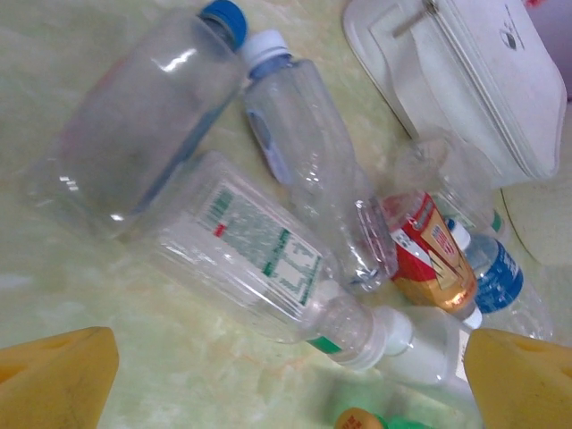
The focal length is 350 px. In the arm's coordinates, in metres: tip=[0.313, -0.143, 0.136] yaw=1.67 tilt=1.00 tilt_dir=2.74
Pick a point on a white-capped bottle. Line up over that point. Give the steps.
White-capped bottle: at (297, 124)
Spot straight below the gripper: (155, 325)
Gap right in the picture: about 0.057 m
Gap up in the picture: about 0.121 m
Picture right, in the arm's axes = (cos(yaw), sin(yaw)) = (cos(1.67), sin(1.67)) = (-0.099, 0.995)
Picture up, in the arm's axes = (-sin(yaw), cos(yaw)) = (-0.995, -0.099)
Move = gap right * picture right + gap up * picture up = 0.057 * (-0.099, 0.995) + 0.121 * (-0.995, -0.099) = (-0.126, 0.045) m
Goal = tip + move = (0.313, -0.143) + (-0.126, 0.045) = (0.187, -0.098) m
Distance to move = sqrt((-0.126)^2 + 0.045^2) = 0.134 m
Lined up before moving (within 0.02 m)? 0.134 >= 0.02, so no
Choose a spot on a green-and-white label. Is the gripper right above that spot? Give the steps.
Green-and-white label: at (282, 256)
Spot straight below the gripper: (155, 325)
Gap right in the picture: about 0.038 m
Gap up in the picture: about 0.032 m
Picture right, in the arm's axes = (cos(yaw), sin(yaw)) = (cos(1.67), sin(1.67)) = (-0.099, 0.995)
Picture up, in the arm's axes = (-sin(yaw), cos(yaw)) = (-0.995, -0.099)
Move = gap right * picture right + gap up * picture up = 0.038 * (-0.099, 0.995) + 0.032 * (-0.995, -0.099) = (-0.036, 0.035) m
Goal = tip + move = (0.313, -0.143) + (-0.036, 0.035) = (0.277, -0.108) m
Distance to move = sqrt((-0.036)^2 + 0.035^2) = 0.050 m
Lined up (within 0.02 m)? 0.050 >= 0.02, so no
